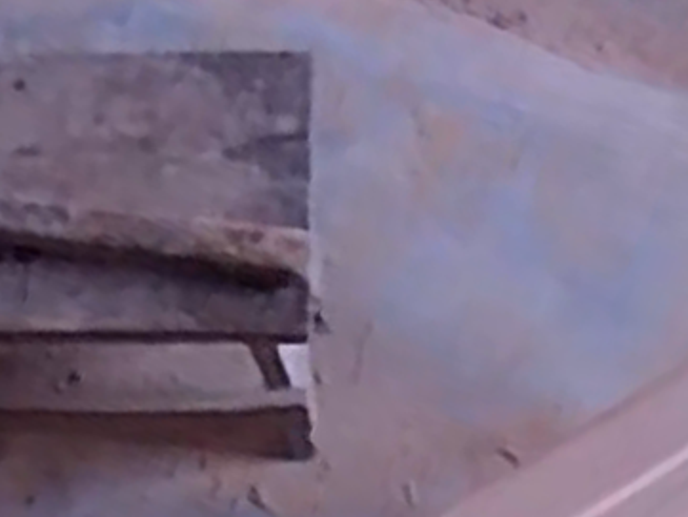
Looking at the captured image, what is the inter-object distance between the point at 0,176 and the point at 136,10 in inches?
18.40

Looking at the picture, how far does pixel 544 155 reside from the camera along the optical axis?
1384 mm

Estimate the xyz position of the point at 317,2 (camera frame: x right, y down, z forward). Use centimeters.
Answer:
(-2.7, -26.1, 151.6)

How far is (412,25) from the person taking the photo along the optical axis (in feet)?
4.982

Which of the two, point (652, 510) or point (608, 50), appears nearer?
point (652, 510)

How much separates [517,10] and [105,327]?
2.419 ft

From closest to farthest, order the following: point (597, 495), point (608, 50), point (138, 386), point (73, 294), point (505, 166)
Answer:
1. point (597, 495)
2. point (73, 294)
3. point (138, 386)
4. point (505, 166)
5. point (608, 50)

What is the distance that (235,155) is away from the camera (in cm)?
103.7

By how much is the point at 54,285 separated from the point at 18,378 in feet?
1.012

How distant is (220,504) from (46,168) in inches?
12.80

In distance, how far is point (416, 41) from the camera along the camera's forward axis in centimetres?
148.4

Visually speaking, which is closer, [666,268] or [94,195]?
[94,195]

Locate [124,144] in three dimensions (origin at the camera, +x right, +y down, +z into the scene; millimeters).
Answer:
(-155, -81, 1052)

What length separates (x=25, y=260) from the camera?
98.0 centimetres

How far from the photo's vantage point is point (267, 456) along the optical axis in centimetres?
122.5

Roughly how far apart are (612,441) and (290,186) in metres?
0.354

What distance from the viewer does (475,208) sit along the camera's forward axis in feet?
4.430

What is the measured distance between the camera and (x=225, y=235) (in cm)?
97.1

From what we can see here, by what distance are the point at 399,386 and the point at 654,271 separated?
0.822 feet

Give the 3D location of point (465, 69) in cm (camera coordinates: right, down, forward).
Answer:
(12.0, -18.5, 145.7)

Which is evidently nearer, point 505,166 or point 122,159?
point 122,159

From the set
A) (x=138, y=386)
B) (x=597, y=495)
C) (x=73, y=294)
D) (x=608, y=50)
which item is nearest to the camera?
(x=597, y=495)

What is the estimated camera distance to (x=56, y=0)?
4.856 feet
